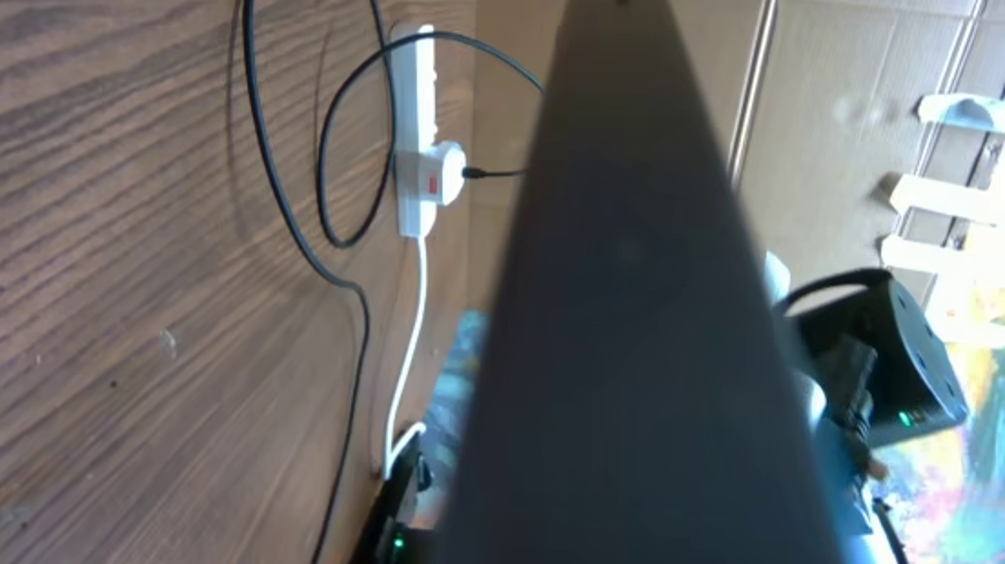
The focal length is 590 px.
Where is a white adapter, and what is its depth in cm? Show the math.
Pixel: (428, 164)
Edges: (424, 40), (433, 226)
Apparent size = sqrt((433 - 424)^2 + (226 - 40)^2) = 186 px
True size ≈ 18.5 cm
Depth = focal length * true size / apparent size = 590 * 18.5 / 186 = 58.7 cm
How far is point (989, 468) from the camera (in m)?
1.26
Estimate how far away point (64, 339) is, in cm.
20.0
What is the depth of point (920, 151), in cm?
97.7
